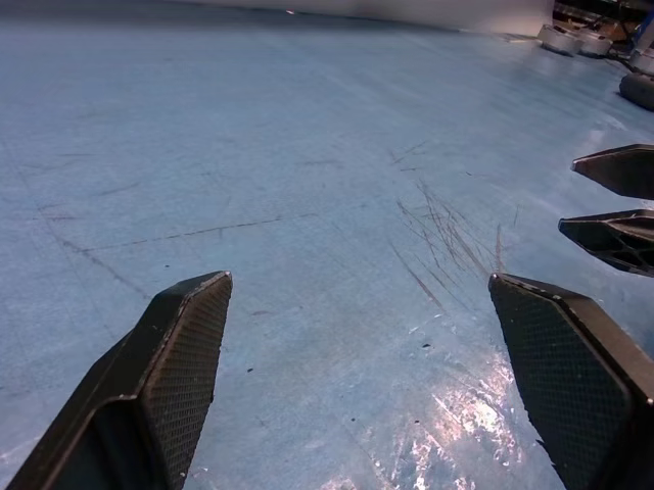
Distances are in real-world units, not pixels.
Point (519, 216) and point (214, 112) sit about 224 millimeters from each other.
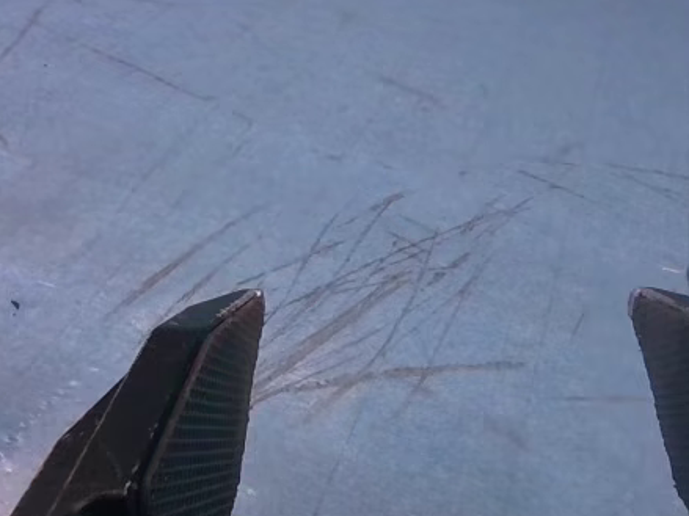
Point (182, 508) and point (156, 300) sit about 93 millimeters from each other.
